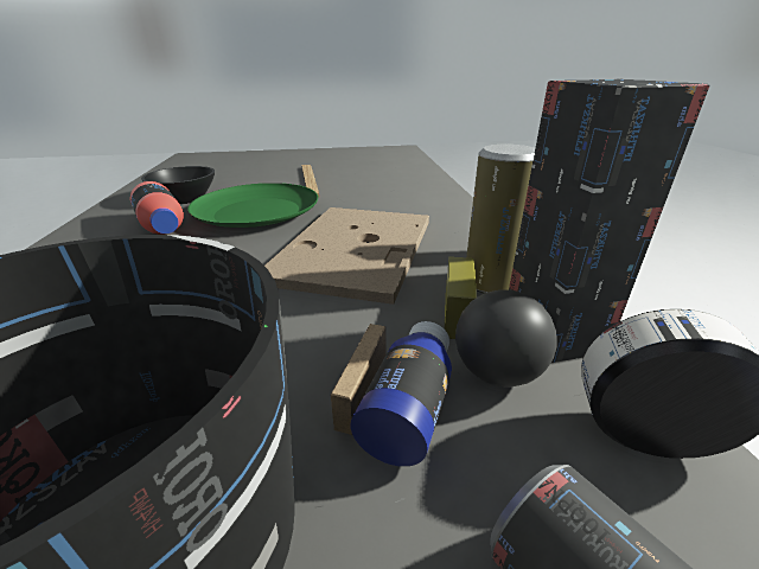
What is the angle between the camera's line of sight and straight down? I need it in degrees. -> 60
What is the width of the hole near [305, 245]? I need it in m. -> 0.03
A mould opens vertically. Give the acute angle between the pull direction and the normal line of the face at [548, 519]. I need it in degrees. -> 27
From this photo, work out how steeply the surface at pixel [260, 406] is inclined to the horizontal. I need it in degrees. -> 87
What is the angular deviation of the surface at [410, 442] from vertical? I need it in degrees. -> 0
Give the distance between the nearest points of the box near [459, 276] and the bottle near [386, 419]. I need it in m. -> 0.03
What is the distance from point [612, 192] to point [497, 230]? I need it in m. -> 0.12
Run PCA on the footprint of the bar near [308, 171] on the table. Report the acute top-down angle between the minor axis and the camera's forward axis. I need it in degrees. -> 77
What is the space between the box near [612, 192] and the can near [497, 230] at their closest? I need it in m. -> 0.03
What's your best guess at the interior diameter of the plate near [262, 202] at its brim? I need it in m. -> 0.18
